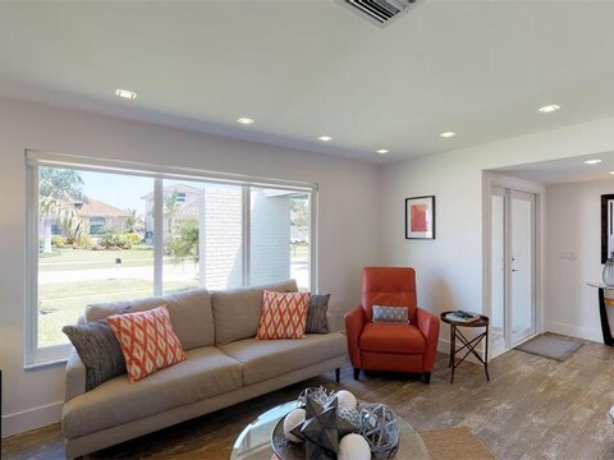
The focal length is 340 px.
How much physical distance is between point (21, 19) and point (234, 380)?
7.69 ft

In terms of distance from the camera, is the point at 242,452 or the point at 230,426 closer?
the point at 242,452

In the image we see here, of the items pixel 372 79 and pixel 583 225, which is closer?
pixel 372 79

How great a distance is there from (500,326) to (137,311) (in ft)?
12.8

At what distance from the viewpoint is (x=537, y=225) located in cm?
451

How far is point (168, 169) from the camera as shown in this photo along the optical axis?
10.5 feet

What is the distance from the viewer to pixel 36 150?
267 cm

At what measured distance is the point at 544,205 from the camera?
4.61 meters

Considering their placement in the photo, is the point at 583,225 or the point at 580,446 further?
the point at 583,225

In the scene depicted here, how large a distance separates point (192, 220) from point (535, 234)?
4367 mm

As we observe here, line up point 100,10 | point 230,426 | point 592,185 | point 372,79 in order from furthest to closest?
point 592,185 → point 230,426 → point 372,79 → point 100,10

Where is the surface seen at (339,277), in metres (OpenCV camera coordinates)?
(0.43, 0.61, 4.34)

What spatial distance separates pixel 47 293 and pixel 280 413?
2.10m

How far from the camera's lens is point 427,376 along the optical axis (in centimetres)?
317

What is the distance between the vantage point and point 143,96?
2.49 meters

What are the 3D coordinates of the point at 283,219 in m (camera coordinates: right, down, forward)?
(-0.26, -0.13, 4.07)

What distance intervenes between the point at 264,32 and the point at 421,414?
2794 mm

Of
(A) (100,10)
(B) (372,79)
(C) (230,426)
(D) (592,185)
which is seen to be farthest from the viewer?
(D) (592,185)

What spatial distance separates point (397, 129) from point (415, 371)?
88.3 inches

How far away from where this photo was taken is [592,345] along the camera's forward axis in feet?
13.1

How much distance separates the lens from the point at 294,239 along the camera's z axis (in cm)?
413

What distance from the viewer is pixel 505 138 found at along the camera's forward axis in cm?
329

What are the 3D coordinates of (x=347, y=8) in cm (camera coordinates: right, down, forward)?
(17, -92, 142)
